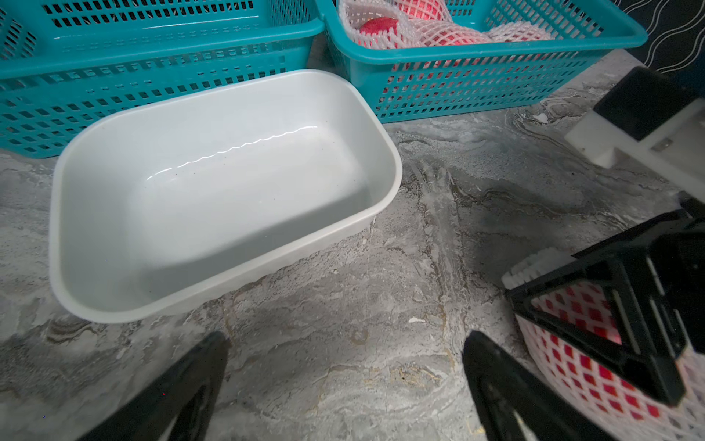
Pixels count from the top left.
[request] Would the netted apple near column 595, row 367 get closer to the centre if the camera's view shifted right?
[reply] yes
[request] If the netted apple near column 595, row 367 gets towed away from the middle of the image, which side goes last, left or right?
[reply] left
